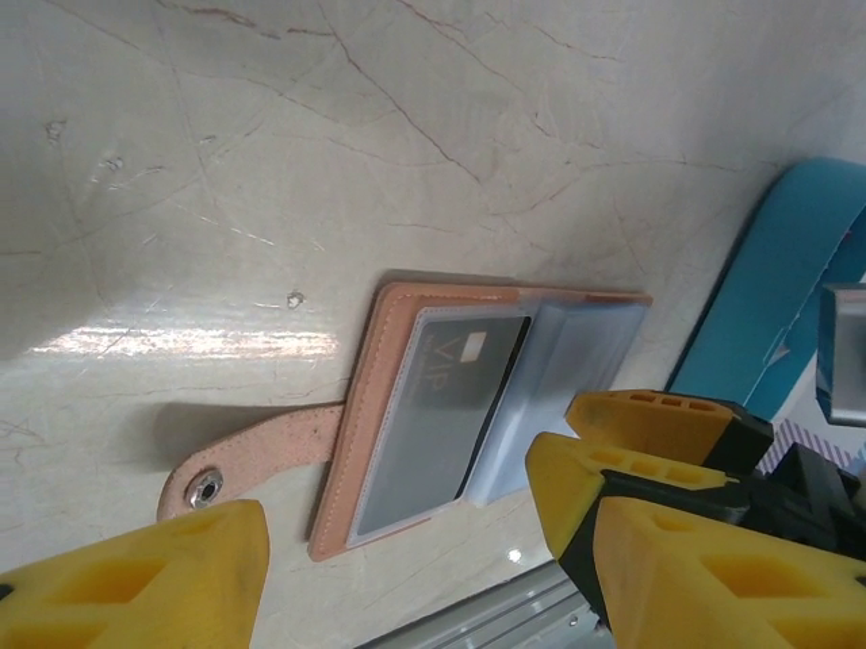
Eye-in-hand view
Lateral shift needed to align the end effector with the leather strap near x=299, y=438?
Left: 3.8 centimeters.
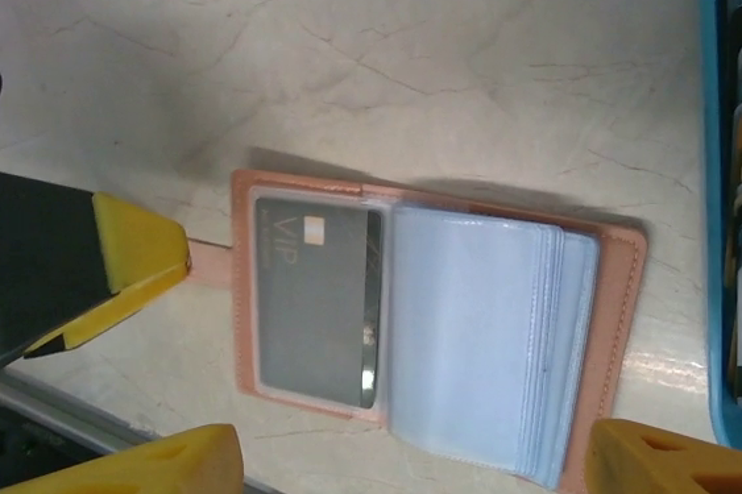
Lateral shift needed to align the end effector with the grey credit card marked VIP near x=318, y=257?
Left: 3.8 centimeters.
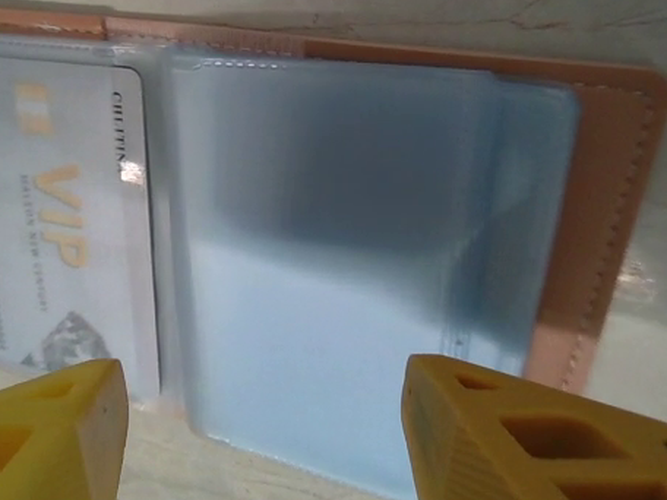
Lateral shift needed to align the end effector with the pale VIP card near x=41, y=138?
Left: 5.0 centimeters.
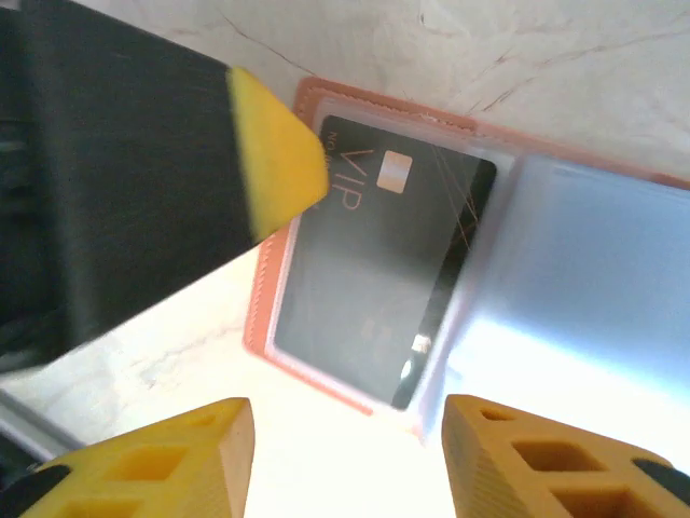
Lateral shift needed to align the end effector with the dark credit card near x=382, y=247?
Right: 1.2 centimeters.
